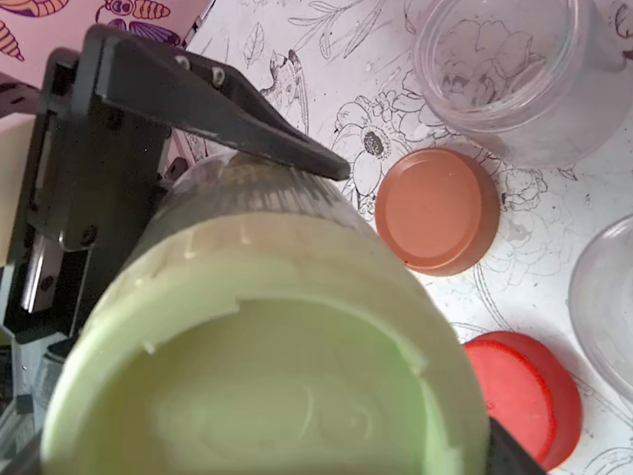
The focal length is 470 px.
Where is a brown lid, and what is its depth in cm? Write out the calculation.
Location: (435, 194)
Opposite edges: (394, 165), (481, 256)
Apparent size = √((481 - 394)² + (256 - 165)²) = 126 px
Physical size ≈ 8.3 cm
Distance = focal length · physical size / apparent size = 470 · 8.3 / 126 = 31.0 cm
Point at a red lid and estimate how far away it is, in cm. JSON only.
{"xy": [533, 399], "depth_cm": 25.0}
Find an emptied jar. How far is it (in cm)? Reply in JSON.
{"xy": [524, 75], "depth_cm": 21.8}
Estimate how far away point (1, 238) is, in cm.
16.2
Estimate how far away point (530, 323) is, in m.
0.284
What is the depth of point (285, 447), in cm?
8.6
